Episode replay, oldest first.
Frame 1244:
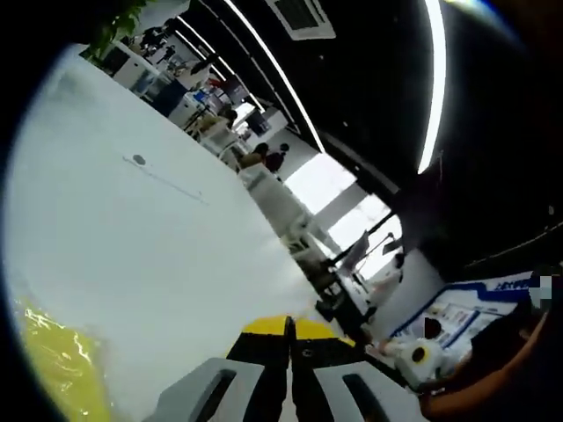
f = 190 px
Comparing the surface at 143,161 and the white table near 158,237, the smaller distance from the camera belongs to the white table near 158,237.
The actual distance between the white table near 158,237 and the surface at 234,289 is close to 169 millimetres.
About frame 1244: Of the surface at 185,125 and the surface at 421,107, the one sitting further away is the surface at 185,125.
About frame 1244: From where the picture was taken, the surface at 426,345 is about 168 millimetres away.
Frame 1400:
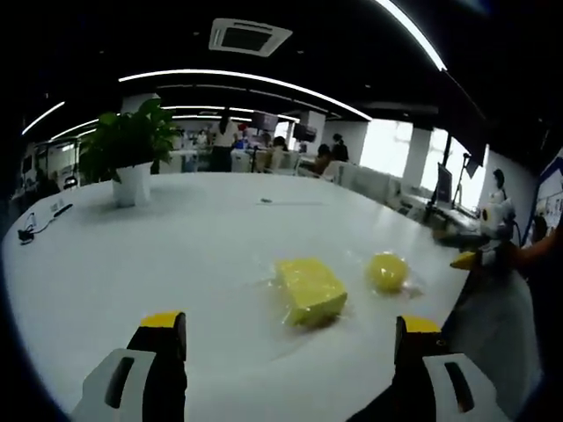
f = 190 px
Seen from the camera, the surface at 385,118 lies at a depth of 4314 millimetres.
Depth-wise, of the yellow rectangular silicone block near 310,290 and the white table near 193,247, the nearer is the yellow rectangular silicone block.
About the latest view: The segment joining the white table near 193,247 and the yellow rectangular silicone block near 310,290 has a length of 228 millimetres.
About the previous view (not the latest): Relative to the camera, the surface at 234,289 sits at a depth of 330 millimetres.
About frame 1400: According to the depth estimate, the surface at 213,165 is 2523 millimetres from the camera.
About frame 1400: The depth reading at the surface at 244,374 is 135 millimetres.
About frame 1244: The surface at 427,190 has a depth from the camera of 736 millimetres.
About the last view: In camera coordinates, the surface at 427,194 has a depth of 3386 millimetres.
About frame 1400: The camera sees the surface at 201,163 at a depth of 2711 millimetres.
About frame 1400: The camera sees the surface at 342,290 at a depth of 217 millimetres.
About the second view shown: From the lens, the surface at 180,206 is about 470 millimetres away.
